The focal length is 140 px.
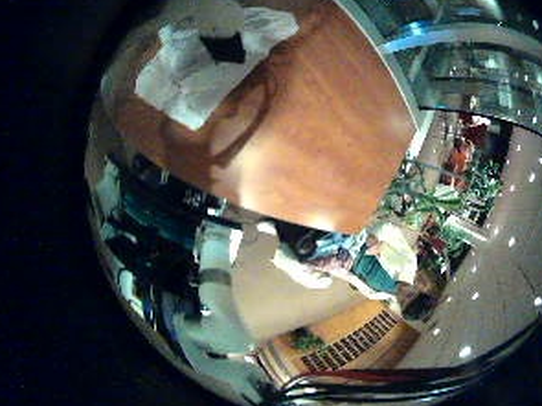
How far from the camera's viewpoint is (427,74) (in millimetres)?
280

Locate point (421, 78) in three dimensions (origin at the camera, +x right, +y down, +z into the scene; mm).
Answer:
(1102, -996, 322)

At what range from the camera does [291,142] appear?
1.001 feet

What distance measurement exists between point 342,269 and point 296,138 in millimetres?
875

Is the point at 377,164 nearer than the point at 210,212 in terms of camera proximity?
Yes

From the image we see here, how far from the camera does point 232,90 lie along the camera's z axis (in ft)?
0.768

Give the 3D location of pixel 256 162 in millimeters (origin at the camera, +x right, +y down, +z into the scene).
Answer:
(-36, -89, 319)

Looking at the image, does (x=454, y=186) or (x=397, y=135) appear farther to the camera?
(x=454, y=186)

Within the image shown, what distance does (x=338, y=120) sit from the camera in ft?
0.939

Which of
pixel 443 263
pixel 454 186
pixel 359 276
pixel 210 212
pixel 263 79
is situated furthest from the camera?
pixel 443 263

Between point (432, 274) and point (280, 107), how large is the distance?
24.264 ft

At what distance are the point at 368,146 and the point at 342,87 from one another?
20.9cm

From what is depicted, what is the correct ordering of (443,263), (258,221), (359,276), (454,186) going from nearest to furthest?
(359,276) → (258,221) → (454,186) → (443,263)

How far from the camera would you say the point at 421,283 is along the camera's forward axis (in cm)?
305.9

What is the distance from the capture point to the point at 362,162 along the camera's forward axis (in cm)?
36.3

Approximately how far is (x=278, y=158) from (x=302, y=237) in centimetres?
56.7

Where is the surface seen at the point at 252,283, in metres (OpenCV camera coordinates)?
(-0.306, 1.028, 1.782)

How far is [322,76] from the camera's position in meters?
0.225

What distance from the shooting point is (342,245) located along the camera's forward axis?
76.1 centimetres

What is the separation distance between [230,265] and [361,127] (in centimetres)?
55.0

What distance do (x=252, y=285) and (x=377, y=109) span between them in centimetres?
214.0

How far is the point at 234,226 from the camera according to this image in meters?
0.468

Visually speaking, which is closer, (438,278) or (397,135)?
(397,135)
